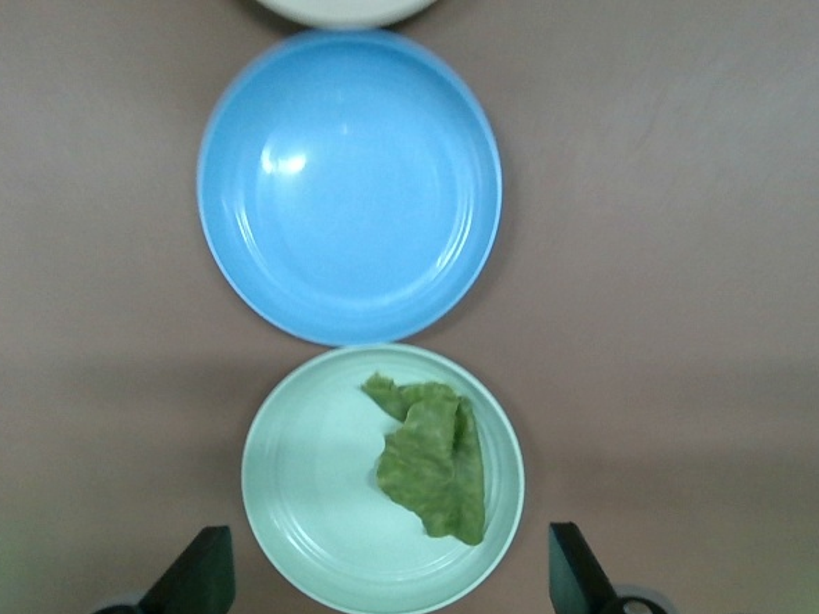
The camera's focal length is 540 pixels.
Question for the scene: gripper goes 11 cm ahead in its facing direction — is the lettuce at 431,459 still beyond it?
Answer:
yes
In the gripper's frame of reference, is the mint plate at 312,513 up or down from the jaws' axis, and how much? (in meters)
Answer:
0.105 down
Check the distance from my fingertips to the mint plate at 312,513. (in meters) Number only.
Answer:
0.269
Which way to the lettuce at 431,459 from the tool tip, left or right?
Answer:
right
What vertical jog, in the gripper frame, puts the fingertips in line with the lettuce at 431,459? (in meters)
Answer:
0.056 down
